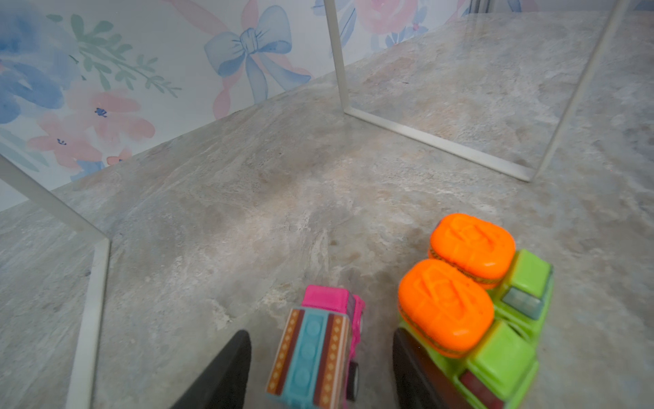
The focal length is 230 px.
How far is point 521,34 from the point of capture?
33.8cm

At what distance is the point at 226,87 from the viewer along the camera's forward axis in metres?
0.385

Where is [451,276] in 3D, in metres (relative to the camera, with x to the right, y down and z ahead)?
(0.049, 0.024, 0.086)

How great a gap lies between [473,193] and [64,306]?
0.305 meters

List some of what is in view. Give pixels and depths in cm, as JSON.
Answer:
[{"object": "green trucks", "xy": [502, 311], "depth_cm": 9.2}, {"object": "pink truck", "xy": [311, 353], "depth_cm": 8.1}, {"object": "tabletop", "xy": [230, 212], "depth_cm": 20.2}]

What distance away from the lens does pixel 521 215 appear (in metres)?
0.138

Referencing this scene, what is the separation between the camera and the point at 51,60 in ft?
0.946

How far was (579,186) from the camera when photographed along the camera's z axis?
143 mm

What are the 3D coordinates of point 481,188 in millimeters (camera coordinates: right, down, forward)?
(110, -13, 158)

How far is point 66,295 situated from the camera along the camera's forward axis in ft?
0.576

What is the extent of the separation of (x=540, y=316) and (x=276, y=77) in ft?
1.464

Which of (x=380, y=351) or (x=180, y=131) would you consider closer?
(x=380, y=351)

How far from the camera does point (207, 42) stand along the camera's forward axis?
34.8cm

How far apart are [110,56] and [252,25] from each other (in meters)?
0.199

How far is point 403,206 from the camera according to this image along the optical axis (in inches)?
6.40

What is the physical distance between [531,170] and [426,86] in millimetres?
177

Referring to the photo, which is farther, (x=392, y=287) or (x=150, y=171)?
(x=150, y=171)

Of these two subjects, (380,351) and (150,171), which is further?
(150,171)
